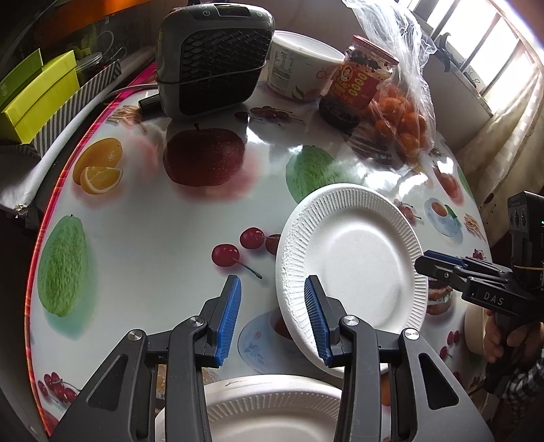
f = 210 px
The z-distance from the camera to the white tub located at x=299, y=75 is 0.221 m.
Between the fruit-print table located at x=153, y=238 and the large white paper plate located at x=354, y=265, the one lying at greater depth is the large white paper plate.
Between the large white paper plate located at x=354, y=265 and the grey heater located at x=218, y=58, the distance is 0.223 m.
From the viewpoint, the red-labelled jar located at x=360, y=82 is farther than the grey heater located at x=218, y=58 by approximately 0.053 m.
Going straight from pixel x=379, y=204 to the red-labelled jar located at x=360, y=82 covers 0.152 m.
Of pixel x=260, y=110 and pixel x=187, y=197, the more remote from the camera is pixel x=260, y=110.
